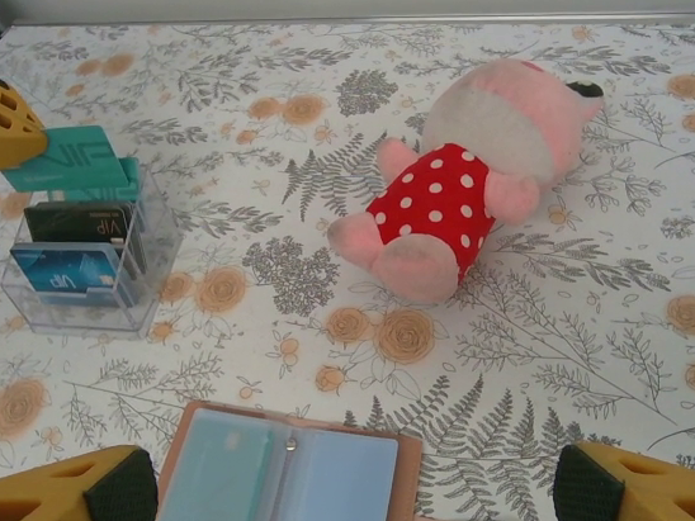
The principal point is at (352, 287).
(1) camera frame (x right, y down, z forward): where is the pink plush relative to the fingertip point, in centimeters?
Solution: (7.7, -10.3, 21.3)
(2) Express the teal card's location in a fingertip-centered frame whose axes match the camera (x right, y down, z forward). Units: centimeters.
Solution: (-19.9, -12.8, 26.1)
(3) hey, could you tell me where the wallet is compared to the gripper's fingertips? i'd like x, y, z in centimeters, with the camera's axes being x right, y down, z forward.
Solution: (-3.7, 9.4, 19.4)
